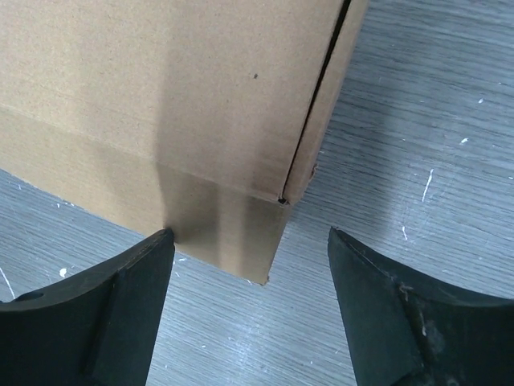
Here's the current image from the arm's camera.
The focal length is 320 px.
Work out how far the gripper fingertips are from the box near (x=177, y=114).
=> roughly 0.065m
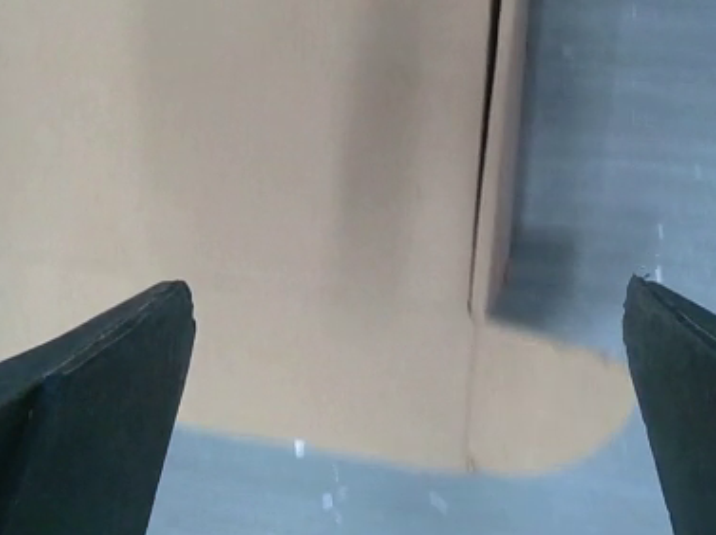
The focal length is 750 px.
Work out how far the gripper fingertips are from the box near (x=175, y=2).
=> roughly 0.144m
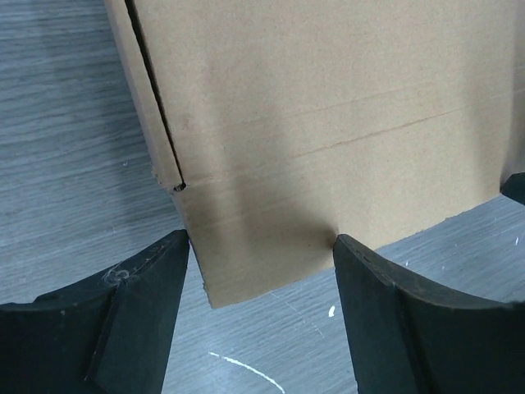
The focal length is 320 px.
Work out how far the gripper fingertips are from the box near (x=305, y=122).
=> roughly 0.055m
